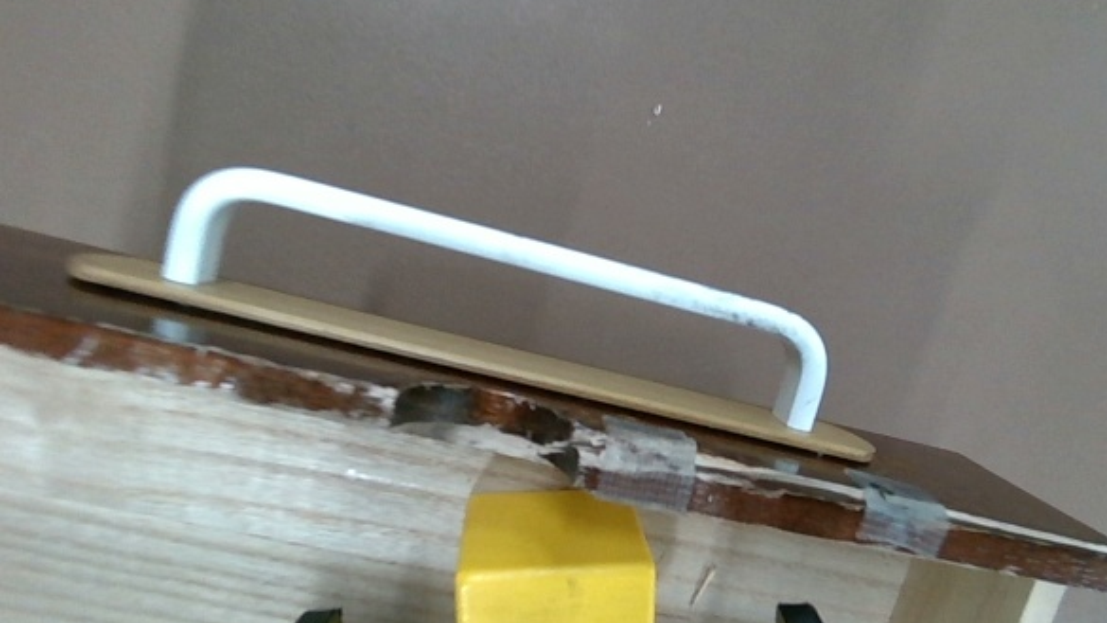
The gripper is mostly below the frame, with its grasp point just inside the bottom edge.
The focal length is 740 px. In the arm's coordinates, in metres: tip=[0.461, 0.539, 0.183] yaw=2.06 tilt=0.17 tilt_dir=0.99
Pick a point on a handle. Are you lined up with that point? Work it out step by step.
Handle: at (209, 203)
Where the gripper would land: (560, 587)
Error right in the picture ≈ -0.077 m
Error up in the picture ≈ 0.091 m
Picture right, in the arm's axes = (cos(yaw), sin(yaw)) = (cos(2.06), sin(2.06)) = (-0.470, 0.883)
Picture up, in the arm's axes = (-sin(yaw), cos(yaw)) = (-0.883, -0.470)
Move = error right × picture right + error up × picture up = -0.077 × (-0.470, 0.883) + 0.091 × (-0.883, -0.470) = (-0.044, -0.111) m
New position = tip + move = (0.461, 0.539) + (-0.044, -0.111) = (0.417, 0.428) m
Distance to move = √((-0.044)² + (-0.111)²) = 0.119 m
Lined up (within 0.02 m)? 0.119 ≥ 0.02, so no
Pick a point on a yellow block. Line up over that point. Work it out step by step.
Yellow block: at (557, 569)
Where the gripper would land: (560, 587)
Error right in the picture ≈ -0.001 m
Error up in the picture ≈ 0.004 m
Picture right, in the arm's axes = (cos(yaw), sin(yaw)) = (cos(2.06), sin(2.06)) = (-0.470, 0.883)
Picture up, in the arm's axes = (-sin(yaw), cos(yaw)) = (-0.883, -0.470)
Move = error right × picture right + error up × picture up = -0.001 × (-0.470, 0.883) + 0.004 × (-0.883, -0.470) = (-0.003, -0.003) m
New position = tip + move = (0.461, 0.539) + (-0.003, -0.003) = (0.458, 0.536) m
Distance to move = √((-0.003)² + (-0.003)²) = 0.004 m
Already lined up (within 0.02 m)? 0.004 < 0.02, so yes
